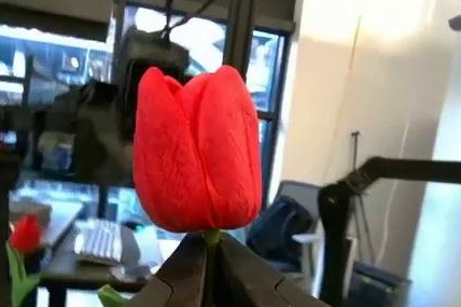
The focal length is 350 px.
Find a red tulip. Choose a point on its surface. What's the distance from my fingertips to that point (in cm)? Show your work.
Where the fingertips would meet: at (211, 248), depth ~ 11.0 cm
Red tulip: at (197, 151), depth ~ 9.1 cm
Forward = object depth - fingertip depth = 9.1 - 11.0 = -1.9 cm
Right of the fingertips ~ -0.5 cm
Down from the fingertips ~ -2.8 cm
Distance = sqrt(forward**2 + right**2 + down**2) = sqrt((-1.9)**2 + (-0.5)**2 + (-2.8)**2) = 3.4 cm
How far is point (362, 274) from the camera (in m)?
2.656
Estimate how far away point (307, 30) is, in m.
2.959
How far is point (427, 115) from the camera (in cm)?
292.4
